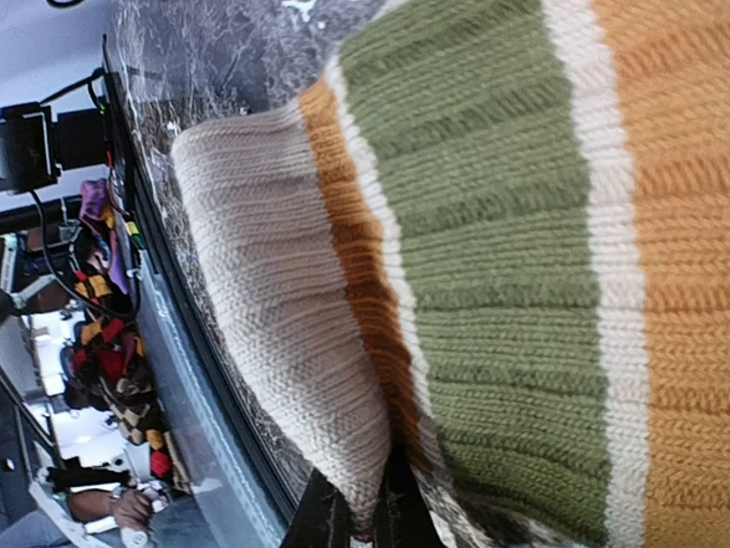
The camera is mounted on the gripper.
Question: Point (554, 4) vs point (275, 446), which is nearer the lens?
a: point (275, 446) b: point (554, 4)
Answer: b

Question: I'd like the distance from the camera to point (246, 241).
a: 7.6 cm b: 4.1 cm
Answer: a

Question: i need the depth for point (346, 214)
a: 7.7 cm b: 5.1 cm
Answer: a

Question: Say the depth of point (146, 403).
a: 95.5 cm b: 164.3 cm c: 282.7 cm d: 55.5 cm
Answer: d

Question: Could you work out the distance between point (146, 403) and point (246, 241)?
a: 210.7 cm b: 112.5 cm c: 394.6 cm d: 60.0 cm
Answer: d

Question: Kindly provide the distance between point (275, 446) and point (346, 214).
a: 14.5 cm b: 28.4 cm c: 3.7 cm d: 7.4 cm
Answer: a

